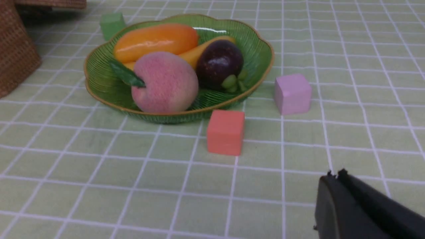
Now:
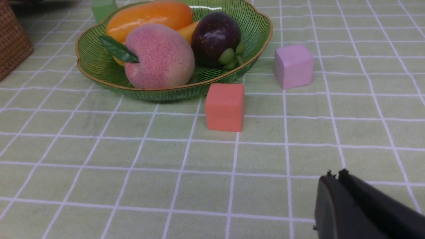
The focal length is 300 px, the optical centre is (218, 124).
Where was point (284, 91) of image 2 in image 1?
[282, 117]
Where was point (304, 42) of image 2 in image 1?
[304, 68]
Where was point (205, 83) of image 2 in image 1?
[208, 109]
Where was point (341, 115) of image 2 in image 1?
[336, 143]
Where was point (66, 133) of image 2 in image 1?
[71, 151]
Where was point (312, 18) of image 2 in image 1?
[311, 44]
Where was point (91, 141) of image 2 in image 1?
[95, 159]
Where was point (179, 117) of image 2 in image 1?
[180, 138]
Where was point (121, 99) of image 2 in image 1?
[126, 117]
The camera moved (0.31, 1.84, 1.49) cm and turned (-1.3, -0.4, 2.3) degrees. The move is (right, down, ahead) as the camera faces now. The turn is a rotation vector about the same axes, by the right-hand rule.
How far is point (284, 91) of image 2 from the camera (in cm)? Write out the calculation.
In image 1: (282, 117)
Lens distortion: small
With the camera's turn undone = (282, 117) rotated by (1.3, 0.4, -2.3) degrees = (284, 108)
Parallax in y = 108 - 91 = 17 px
Pixels from centre = 108 - 124 = -16 px
Depth = (focal length * move down - pixels from centre * move ahead) / parallax = (300 * 1.84 - (-16) * 1.49) / 17 = (552 - (-23.84)) / 17 = 575.84 / 17 = 33.9 cm
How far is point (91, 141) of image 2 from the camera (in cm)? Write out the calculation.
In image 1: (95, 159)
Lens distortion: small
With the camera's turn undone = (95, 159) rotated by (1.3, 0.4, -2.3) degrees = (99, 157)
Parallax in y = 157 - 141 = 16 px
Pixels from centre = 157 - 124 = 33 px
Depth = (focal length * move down - pixels from centre * move ahead) / parallax = (300 * 1.84 - 33 * 1.49) / 16 = (552 - 49.17) / 16 = 502.83 / 16 = 31.4 cm
